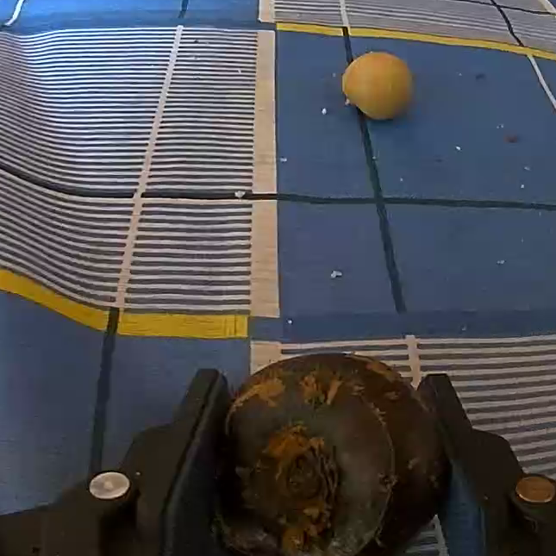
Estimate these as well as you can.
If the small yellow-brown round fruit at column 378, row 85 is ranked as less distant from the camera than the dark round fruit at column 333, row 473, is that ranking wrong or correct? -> wrong
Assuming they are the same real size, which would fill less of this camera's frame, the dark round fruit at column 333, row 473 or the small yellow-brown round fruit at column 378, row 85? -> the small yellow-brown round fruit
